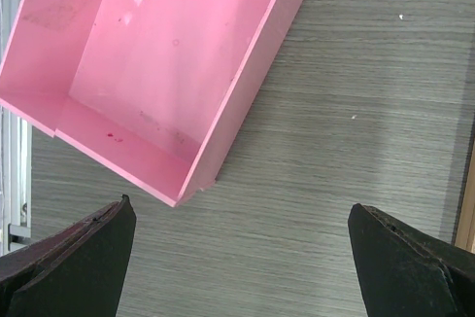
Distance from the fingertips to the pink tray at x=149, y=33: 201mm.
